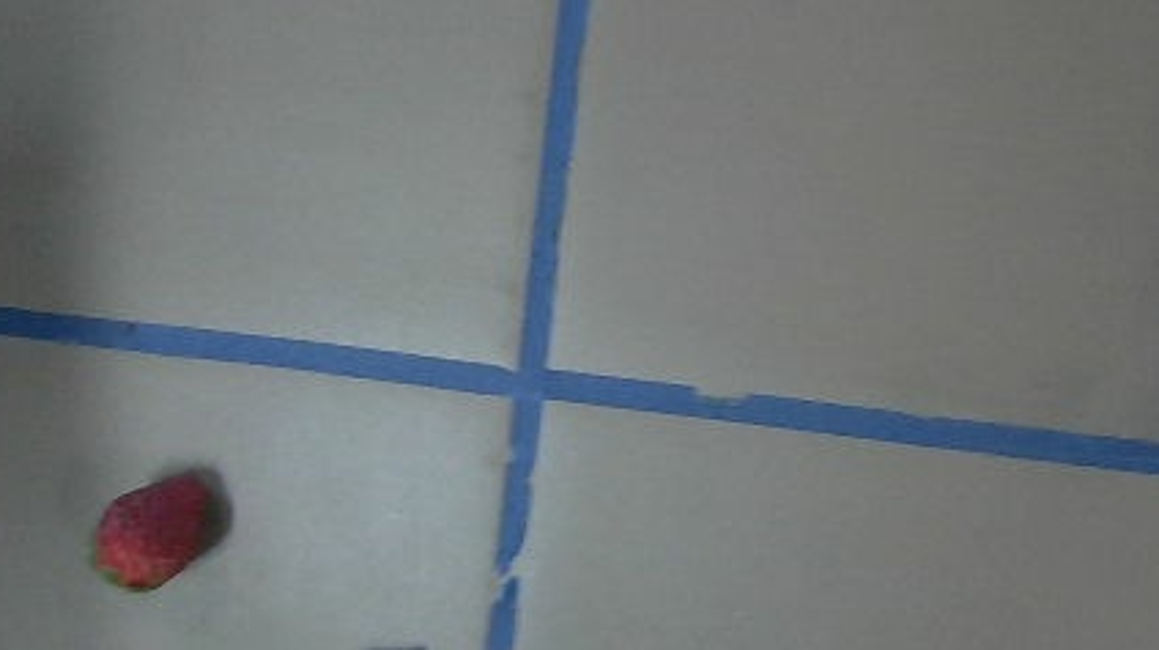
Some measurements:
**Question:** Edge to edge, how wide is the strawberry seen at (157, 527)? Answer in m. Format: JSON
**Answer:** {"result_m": 0.029}

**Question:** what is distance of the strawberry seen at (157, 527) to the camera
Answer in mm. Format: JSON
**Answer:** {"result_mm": 401}

